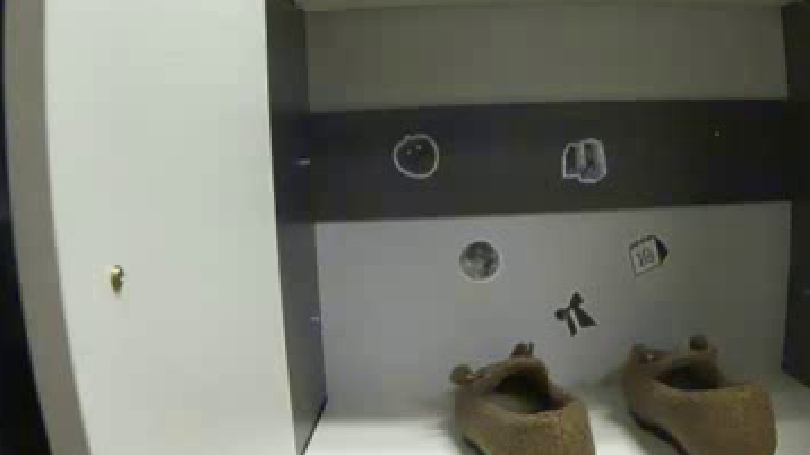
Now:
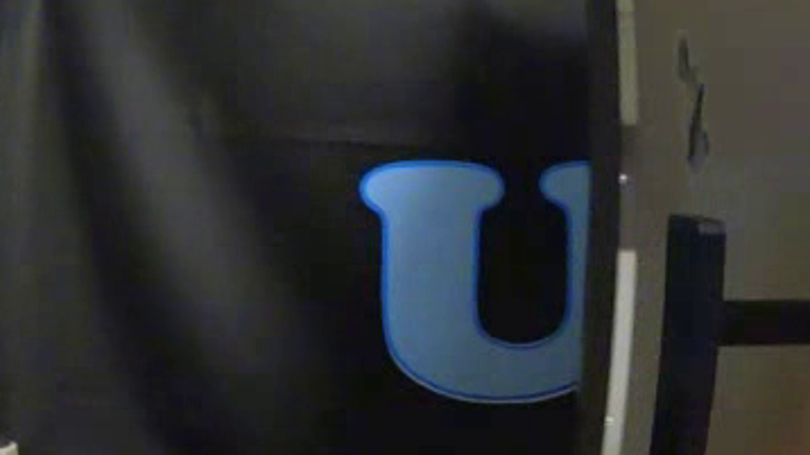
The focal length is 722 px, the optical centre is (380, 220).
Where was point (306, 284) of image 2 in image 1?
hidden
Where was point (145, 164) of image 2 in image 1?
out of view
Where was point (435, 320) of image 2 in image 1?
hidden
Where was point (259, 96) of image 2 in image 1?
hidden
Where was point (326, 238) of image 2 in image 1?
hidden
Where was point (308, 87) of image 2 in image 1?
hidden
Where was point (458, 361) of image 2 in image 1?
hidden
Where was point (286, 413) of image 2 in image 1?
hidden
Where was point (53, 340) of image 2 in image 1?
out of view
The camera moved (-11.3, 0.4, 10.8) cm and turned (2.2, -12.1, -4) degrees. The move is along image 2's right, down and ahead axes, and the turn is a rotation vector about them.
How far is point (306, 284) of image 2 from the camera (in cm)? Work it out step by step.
In image 1: hidden, so can't triangulate
Estimated depth: about 86.8 cm
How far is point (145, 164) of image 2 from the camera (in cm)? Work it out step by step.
In image 1: out of view, so can't triangulate
Estimated depth: about 85.4 cm
